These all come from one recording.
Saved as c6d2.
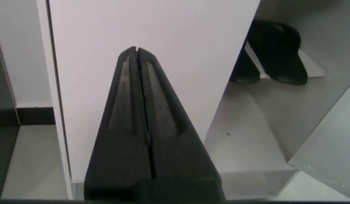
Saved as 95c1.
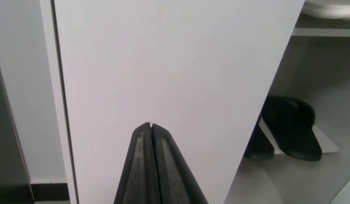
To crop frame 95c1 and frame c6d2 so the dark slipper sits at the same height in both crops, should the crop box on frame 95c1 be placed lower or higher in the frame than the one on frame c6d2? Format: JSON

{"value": "lower"}

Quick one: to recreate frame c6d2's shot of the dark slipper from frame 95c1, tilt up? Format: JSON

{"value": "no"}

